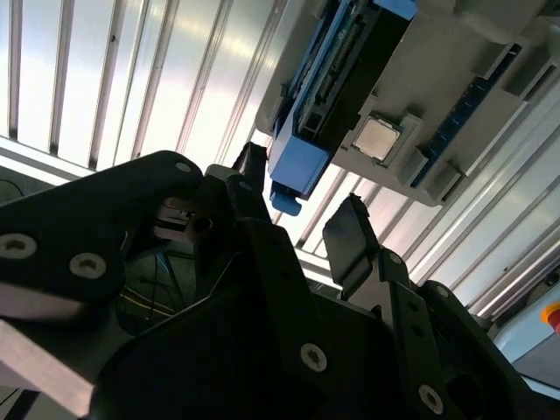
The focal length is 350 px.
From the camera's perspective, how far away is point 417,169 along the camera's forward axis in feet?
1.028

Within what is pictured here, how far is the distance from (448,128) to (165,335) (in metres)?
0.307

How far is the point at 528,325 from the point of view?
1.306 feet

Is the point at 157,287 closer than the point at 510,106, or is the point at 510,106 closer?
the point at 510,106

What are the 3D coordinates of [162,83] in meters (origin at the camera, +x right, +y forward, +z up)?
(-0.105, 0.314, 0.113)

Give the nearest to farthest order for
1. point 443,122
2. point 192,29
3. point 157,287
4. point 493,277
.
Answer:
point 192,29, point 443,122, point 493,277, point 157,287

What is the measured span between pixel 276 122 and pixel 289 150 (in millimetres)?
124

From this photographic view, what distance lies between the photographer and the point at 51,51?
303 millimetres

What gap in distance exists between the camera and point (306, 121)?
6.64 inches

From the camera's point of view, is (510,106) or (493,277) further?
(493,277)

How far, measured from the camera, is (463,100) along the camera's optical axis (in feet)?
0.971

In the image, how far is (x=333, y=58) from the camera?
157 millimetres

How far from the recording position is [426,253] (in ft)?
1.326

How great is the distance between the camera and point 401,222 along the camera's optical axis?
38.2 centimetres

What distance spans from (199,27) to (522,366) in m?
0.543

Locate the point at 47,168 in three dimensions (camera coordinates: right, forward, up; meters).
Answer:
(-0.243, 0.362, 0.042)

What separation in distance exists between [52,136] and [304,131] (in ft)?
0.983

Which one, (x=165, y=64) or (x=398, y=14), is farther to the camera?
(x=165, y=64)

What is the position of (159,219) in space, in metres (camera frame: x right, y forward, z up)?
(-0.034, 0.098, -0.003)

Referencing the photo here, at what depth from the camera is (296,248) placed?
409 millimetres

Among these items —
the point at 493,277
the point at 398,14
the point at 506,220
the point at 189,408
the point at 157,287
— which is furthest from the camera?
the point at 157,287

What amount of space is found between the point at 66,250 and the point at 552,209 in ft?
1.468

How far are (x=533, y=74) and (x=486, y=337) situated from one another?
261 mm
